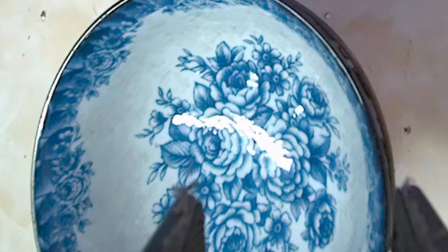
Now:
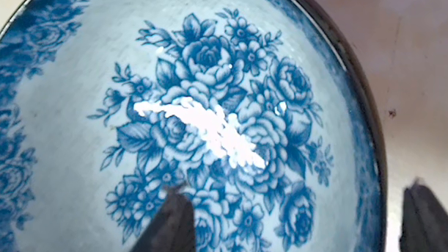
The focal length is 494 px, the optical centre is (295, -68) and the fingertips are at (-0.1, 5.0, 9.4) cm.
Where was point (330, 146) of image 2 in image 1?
[347, 155]
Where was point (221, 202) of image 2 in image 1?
[253, 212]
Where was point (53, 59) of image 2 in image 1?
[107, 83]
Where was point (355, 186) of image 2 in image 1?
[367, 190]
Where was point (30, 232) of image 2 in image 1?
[89, 235]
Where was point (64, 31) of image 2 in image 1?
[116, 58]
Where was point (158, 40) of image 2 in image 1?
[194, 66]
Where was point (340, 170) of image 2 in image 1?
[355, 177]
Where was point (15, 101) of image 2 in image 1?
[77, 119]
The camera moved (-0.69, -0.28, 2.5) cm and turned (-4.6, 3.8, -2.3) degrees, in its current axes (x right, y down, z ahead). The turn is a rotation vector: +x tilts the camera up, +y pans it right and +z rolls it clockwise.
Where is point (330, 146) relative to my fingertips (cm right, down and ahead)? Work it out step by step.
Match in image 1: (347, 155)
Lens distortion: small
Without the rotation = (347, 155) rotated by (4.6, -3.8, 2.3) degrees = (305, 109)
Shift in y = 109 - 146 = -37 px
Pixels from centre = 109 - (-68) = 177 px
Depth = (focal length × move down - pixels from centre × move ahead) / shift = (494 × (-0.28) - 177 × 2.5) / (-37) = (-138.32 - 442.5) / (-37) = -580.82 / (-37) = 15.7 cm
Right of the camera ≈ 1.1 cm
Down from the camera ≈ 6.4 cm
From the fingertips = (right, down, depth) - fingertips = (1.1, 6.4, 15.7) - (-0.1, 5.0, 9.4) = (1.2, 1.4, 6.3) cm
Between the fingers? no
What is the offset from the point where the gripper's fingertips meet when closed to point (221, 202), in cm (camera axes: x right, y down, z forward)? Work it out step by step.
Match in image 1: (253, 212)
Lens distortion: small
Without the rotation = (253, 212) rotated by (4.6, -3.8, 2.3) degrees = (212, 161)
Shift in y = 161 - 202 = -41 px
Pixels from centre = 161 - (-68) = 229 px
Depth = (focal length × move down - pixels from centre × move ahead) / shift = (494 × (-0.28) - 229 × 2.5) / (-41) = (-138.32 - 572.5) / (-41) = -710.82 / (-41) = 17.3 cm
Right of the camera ≈ -2.6 cm
Down from the camera ≈ 8.8 cm
From the fingertips = (right, down, depth) - fingertips = (-2.6, 8.8, 17.3) - (-0.1, 5.0, 9.4) = (-2.5, 3.8, 7.9) cm
Between the fingers? no
